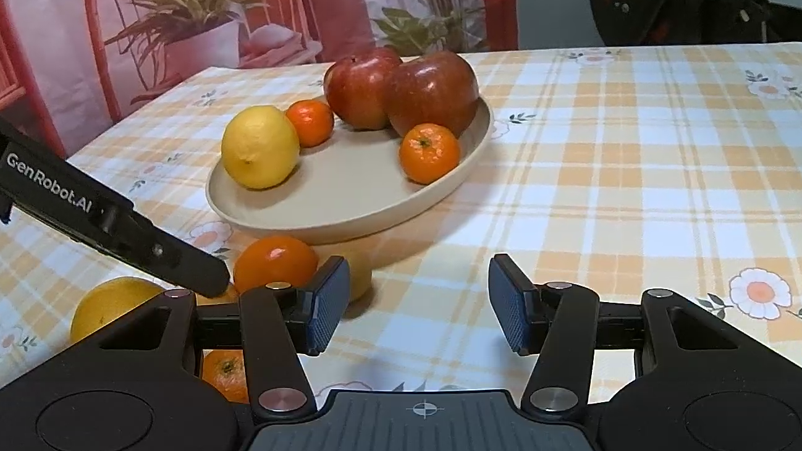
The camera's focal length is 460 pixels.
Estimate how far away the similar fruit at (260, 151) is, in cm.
30.1
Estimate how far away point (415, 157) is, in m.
0.263
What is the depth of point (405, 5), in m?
0.927
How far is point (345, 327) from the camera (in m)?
0.194
